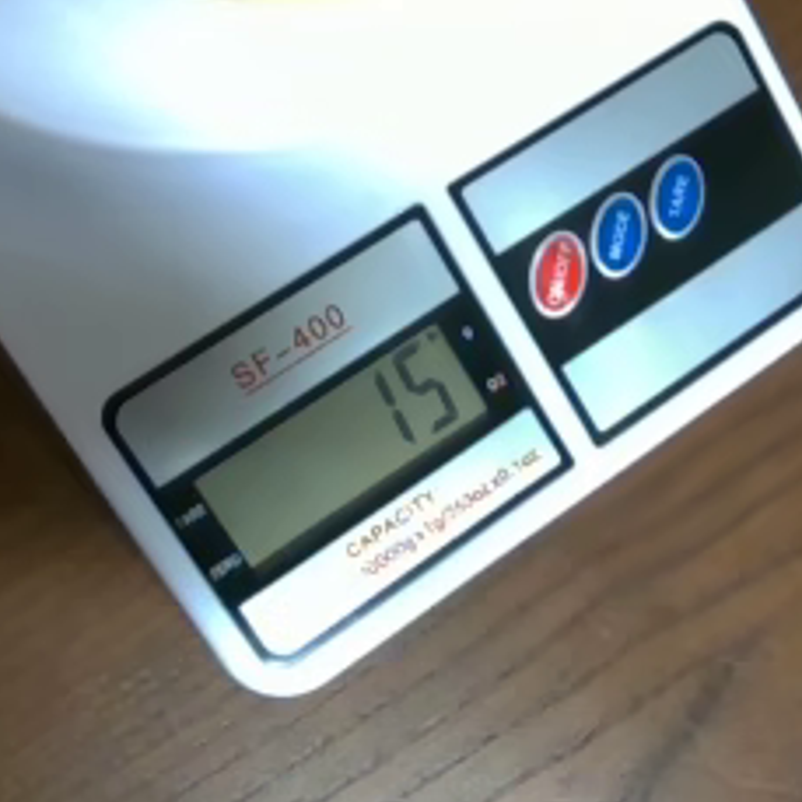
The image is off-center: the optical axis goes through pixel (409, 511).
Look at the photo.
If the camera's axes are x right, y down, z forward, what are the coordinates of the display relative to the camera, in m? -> (-0.003, -0.018, 0.203)
